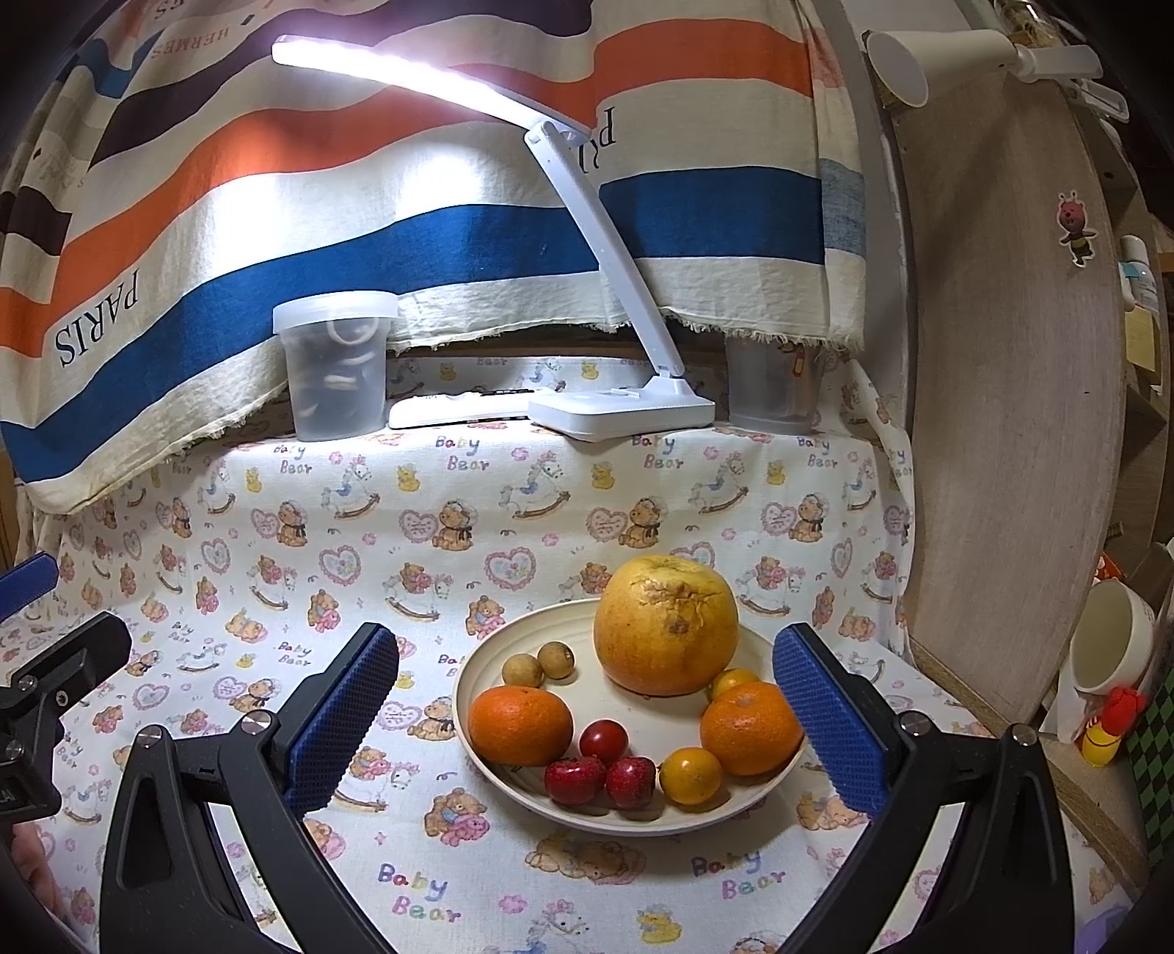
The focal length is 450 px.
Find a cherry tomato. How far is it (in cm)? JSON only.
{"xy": [605, 740], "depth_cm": 18.9}
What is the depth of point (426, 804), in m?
0.165
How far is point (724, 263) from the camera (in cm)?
25.4
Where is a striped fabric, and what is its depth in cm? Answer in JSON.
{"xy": [748, 220], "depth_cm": 23.4}
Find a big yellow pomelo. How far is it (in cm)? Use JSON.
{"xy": [666, 617], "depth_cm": 22.4}
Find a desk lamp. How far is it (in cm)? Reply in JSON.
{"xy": [666, 402], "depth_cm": 31.5}
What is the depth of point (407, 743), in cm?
20.4
